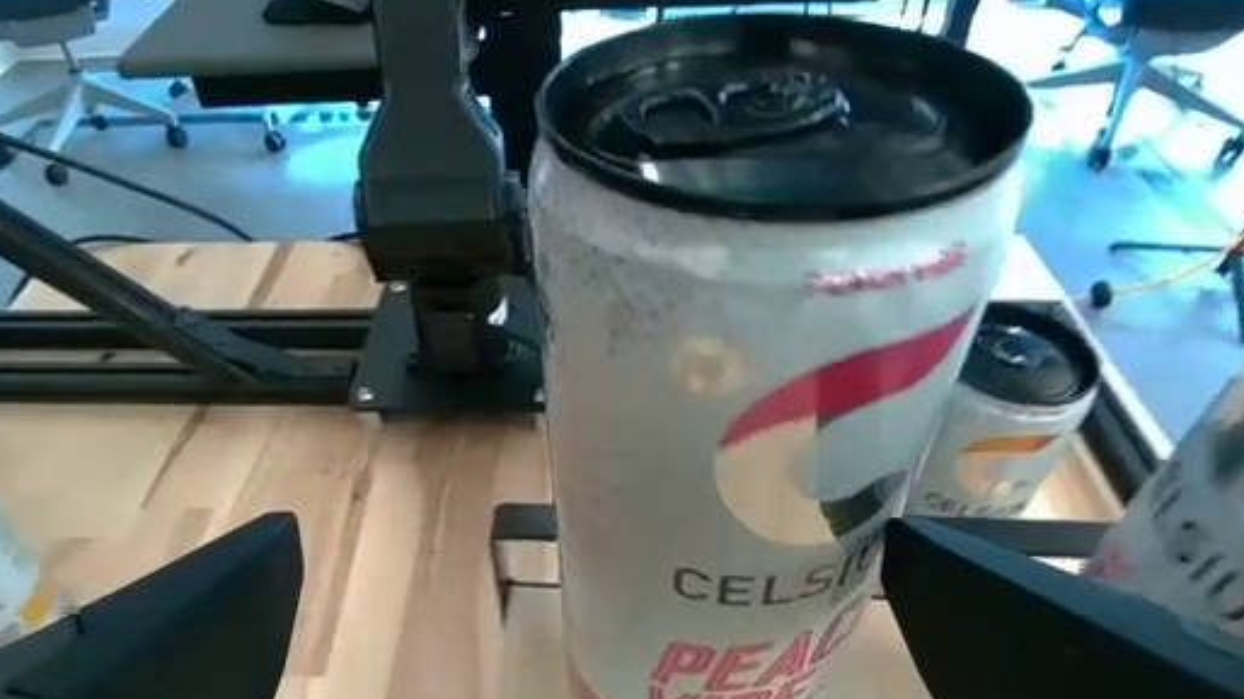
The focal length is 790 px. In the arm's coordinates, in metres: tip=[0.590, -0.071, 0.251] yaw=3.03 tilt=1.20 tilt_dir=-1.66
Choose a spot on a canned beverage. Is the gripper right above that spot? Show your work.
Canned beverage: at (1024, 388)
Going straight down, the gripper lands: below the picture
Gap right in the picture ≈ 0.148 m
Gap up in the picture ≈ 0.131 m
Picture right, in the arm's axes = (cos(yaw), sin(yaw)) = (cos(3.03), sin(3.03)) = (-0.994, 0.111)
Picture up, in the arm's axes = (-sin(yaw), cos(yaw)) = (-0.111, -0.994)
Move = gap right * picture right + gap up * picture up = 0.148 * (-0.994, 0.111) + 0.131 * (-0.111, -0.994) = (-0.162, -0.114) m
Target = tip + move = (0.590, -0.071) + (-0.162, -0.114) = (0.428, -0.185) m
Length of the move = sqrt((-0.162)^2 + (-0.114)^2) = 0.198 m
Lined up (within 0.02 m)? 0.198 >= 0.02, so no
